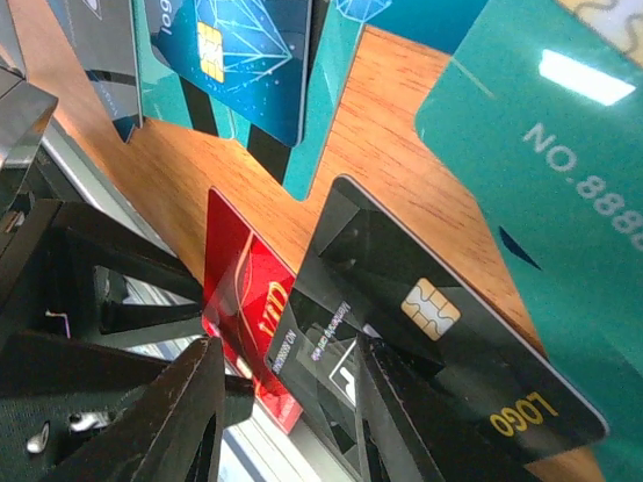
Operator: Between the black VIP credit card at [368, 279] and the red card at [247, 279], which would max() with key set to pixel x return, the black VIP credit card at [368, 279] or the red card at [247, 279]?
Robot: the black VIP credit card
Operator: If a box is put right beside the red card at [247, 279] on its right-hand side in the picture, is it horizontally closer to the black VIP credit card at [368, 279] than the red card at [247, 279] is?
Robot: yes
